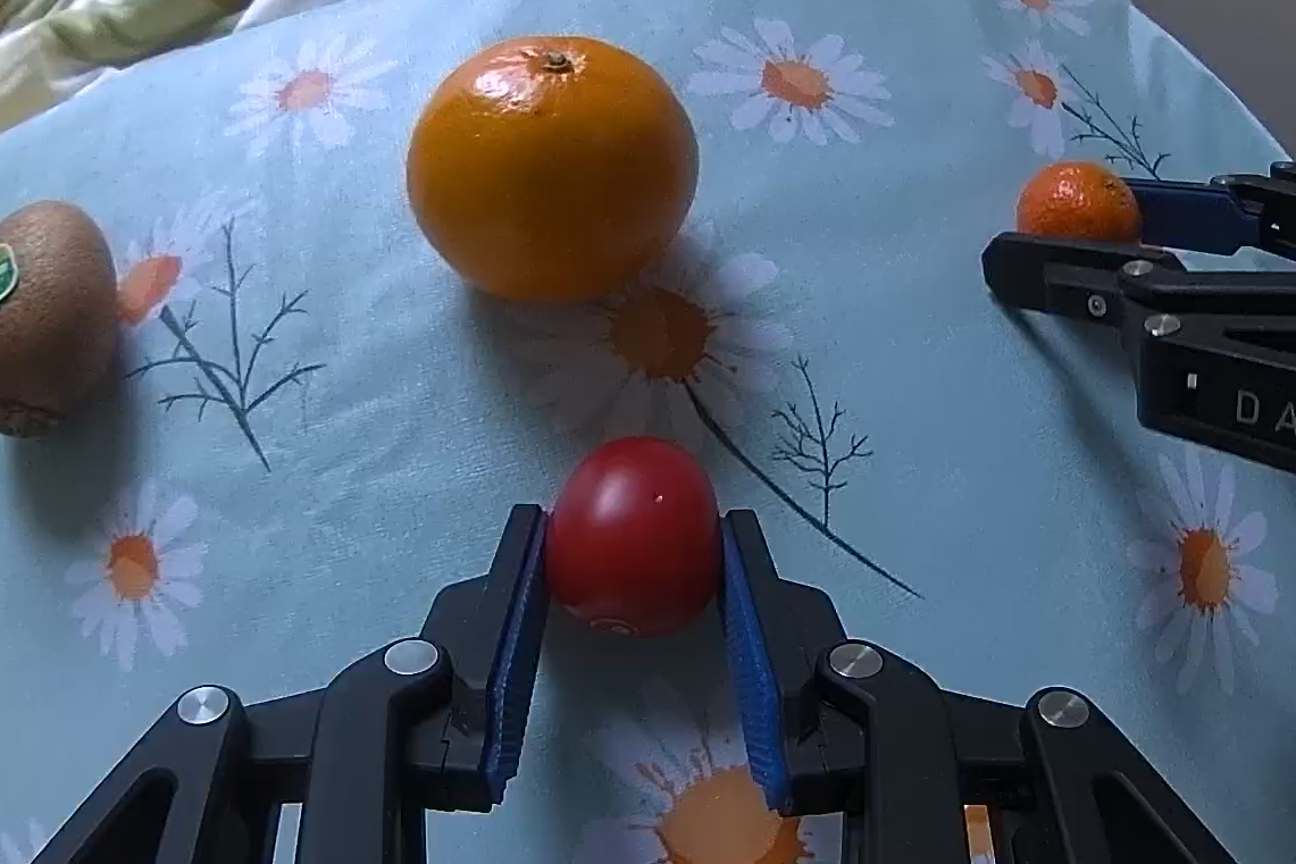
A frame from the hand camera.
width of the small red fruit at [636, 538]: 28 mm.
range to the kiwi at [36, 298]: 110 mm.
d(the kiwi at [36, 298], the small red fruit at [636, 538]): 135 mm.
